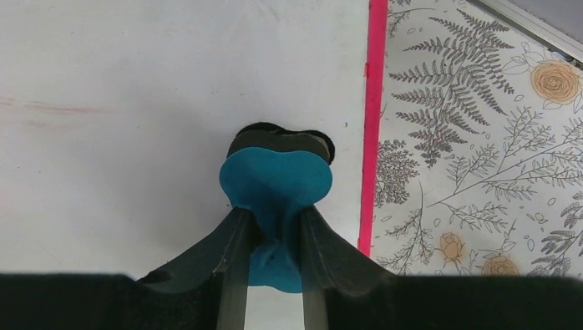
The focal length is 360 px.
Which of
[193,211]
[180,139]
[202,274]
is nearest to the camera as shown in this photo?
[202,274]

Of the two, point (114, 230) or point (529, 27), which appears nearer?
point (114, 230)

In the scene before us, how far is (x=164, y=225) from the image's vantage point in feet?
0.539

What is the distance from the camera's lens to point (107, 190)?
0.492 ft

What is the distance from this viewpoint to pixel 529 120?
302 mm

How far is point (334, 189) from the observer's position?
15.1 centimetres

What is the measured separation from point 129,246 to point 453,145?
25.2 centimetres

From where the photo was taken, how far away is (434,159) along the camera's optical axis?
11.61 inches

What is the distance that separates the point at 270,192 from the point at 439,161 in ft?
0.694

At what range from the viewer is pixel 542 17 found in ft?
1.151

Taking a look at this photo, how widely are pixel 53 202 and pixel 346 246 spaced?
0.429 feet

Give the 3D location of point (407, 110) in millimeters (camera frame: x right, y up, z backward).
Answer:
(98, 46, -307)

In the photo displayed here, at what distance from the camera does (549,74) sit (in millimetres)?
313

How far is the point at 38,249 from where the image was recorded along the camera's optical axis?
168 millimetres

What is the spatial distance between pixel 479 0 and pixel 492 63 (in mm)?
86

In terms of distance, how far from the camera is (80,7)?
0.104 metres

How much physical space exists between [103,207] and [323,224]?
0.333 ft

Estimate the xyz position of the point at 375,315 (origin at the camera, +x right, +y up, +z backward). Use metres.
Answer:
(0.010, -0.018, -0.044)

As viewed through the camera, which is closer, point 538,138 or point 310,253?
point 310,253

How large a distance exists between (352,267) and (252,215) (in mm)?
55

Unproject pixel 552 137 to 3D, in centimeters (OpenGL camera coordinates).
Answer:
(21.4, 2.3, -29.8)

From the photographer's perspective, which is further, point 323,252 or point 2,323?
point 323,252

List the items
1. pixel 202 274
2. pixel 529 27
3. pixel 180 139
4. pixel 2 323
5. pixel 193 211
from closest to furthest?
pixel 2 323
pixel 202 274
pixel 180 139
pixel 193 211
pixel 529 27
